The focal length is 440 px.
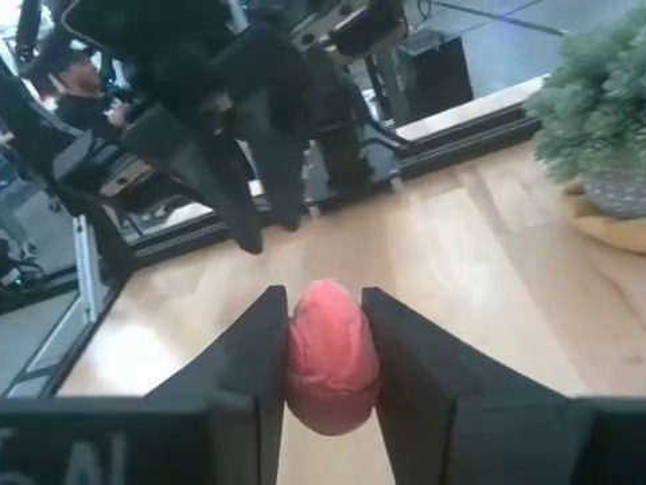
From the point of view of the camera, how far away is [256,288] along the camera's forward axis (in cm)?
47.7

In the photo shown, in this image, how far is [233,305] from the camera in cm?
46.7

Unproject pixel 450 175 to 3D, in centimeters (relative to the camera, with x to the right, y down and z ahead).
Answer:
(14.8, -7.9, 52.6)

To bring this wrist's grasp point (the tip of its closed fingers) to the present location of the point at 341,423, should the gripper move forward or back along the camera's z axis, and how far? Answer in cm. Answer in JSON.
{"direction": "back", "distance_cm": 2.3}

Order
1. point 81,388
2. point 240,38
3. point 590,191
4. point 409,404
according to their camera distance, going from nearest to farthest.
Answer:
1. point 409,404
2. point 240,38
3. point 590,191
4. point 81,388

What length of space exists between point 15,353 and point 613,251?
2.867 m

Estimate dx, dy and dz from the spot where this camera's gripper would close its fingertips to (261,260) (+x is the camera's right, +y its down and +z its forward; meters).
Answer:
(-0.076, 0.004, 0.413)

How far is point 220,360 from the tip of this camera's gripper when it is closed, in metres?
0.047

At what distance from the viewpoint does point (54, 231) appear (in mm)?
3639

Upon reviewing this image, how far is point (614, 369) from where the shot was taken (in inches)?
10.50

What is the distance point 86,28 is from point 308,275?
12.85 inches

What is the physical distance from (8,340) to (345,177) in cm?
282.1

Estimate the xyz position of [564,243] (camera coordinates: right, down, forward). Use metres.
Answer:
(0.194, 0.000, 0.367)

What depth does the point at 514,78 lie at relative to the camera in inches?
116.34

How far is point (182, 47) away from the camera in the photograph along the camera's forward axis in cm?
18.6

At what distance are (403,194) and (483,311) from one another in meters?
0.224

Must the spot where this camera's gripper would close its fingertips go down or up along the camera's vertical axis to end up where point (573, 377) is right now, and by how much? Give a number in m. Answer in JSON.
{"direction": "down", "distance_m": 0.063}

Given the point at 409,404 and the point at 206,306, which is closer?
the point at 409,404

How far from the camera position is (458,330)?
331 mm

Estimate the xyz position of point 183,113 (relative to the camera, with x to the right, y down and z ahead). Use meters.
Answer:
(-0.064, -0.059, 0.193)

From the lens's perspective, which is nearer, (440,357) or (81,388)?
(440,357)

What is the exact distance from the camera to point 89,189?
0.701 ft

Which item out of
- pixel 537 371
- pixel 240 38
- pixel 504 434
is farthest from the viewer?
pixel 537 371

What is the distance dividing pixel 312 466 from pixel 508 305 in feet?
0.595

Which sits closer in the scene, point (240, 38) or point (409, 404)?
point (409, 404)

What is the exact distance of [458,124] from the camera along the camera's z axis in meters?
0.588

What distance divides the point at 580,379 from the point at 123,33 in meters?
0.306
